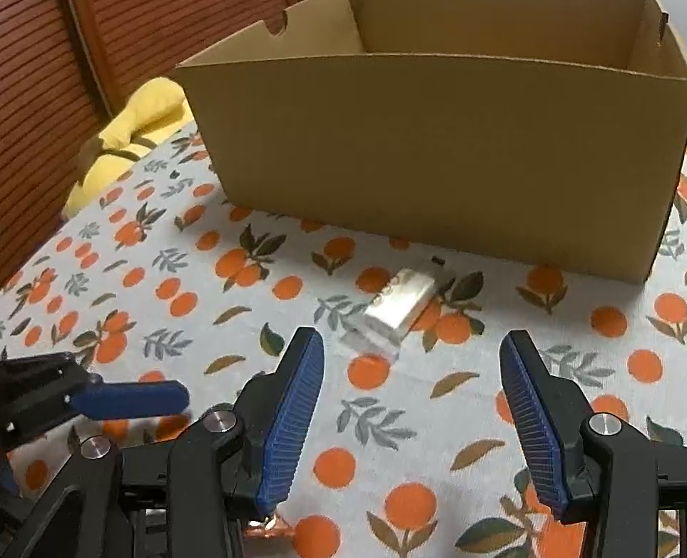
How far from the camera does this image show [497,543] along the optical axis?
5.62 inches

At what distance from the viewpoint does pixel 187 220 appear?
35.0 cm

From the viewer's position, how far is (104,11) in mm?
692

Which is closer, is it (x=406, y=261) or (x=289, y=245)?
(x=406, y=261)

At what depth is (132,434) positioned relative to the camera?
216 millimetres

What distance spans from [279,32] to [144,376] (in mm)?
288

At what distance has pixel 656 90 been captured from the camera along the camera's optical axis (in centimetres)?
12.7

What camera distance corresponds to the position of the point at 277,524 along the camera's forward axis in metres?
0.164

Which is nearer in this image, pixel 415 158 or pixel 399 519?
pixel 399 519

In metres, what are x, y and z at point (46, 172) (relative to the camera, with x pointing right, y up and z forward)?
(-0.623, 0.190, 0.736)

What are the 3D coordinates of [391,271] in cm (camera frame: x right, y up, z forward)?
(2.8, 0.4, 25.9)

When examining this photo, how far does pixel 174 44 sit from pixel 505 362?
1.048 metres

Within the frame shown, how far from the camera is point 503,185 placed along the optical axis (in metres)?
0.203

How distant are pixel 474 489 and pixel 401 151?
0.546ft

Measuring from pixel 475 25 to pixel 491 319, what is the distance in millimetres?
293

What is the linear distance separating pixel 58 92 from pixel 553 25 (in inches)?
34.99

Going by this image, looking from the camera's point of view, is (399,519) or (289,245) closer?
(399,519)

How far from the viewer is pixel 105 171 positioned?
0.592 m

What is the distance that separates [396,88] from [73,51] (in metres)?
0.869

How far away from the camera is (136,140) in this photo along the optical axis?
67.4cm

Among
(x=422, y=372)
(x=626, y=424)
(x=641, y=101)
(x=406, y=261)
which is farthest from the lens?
(x=406, y=261)

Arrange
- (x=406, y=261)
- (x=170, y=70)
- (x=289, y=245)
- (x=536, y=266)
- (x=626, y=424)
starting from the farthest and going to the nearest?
1. (x=170, y=70)
2. (x=289, y=245)
3. (x=406, y=261)
4. (x=536, y=266)
5. (x=626, y=424)

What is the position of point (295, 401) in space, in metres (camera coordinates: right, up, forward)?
(-0.012, -0.029, 0.100)
